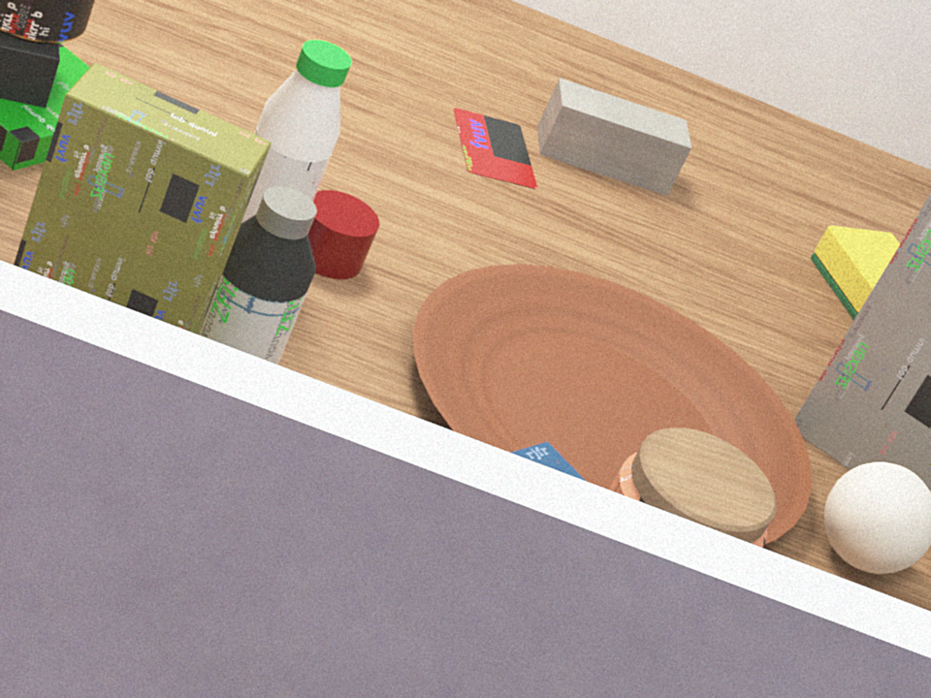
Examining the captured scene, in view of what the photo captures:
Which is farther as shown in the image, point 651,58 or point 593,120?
point 651,58

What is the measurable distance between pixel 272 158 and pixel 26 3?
0.179 metres

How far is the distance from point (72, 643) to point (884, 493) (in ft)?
2.351

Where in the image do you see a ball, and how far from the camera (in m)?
[879,518], 1.212 m

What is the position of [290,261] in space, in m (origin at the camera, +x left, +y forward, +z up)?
(0.094, 1.117, 0.047)

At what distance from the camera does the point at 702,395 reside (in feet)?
4.359

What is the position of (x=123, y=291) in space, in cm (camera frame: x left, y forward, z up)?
(17.6, 106.4, 3.0)

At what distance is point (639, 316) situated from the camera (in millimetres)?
1362

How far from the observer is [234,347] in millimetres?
1139

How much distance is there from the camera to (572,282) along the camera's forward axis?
135.9 centimetres

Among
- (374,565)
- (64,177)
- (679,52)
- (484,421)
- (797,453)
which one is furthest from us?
(679,52)

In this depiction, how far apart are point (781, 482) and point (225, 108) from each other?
1.485 feet

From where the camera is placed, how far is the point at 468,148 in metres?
1.482

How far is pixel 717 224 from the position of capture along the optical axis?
5.030 ft

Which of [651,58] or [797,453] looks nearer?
[797,453]

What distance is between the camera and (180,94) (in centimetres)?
139.5

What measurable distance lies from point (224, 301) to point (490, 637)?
578 mm

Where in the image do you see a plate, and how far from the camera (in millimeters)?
(595, 376), 1305 millimeters

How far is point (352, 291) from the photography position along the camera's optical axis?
50.66 inches
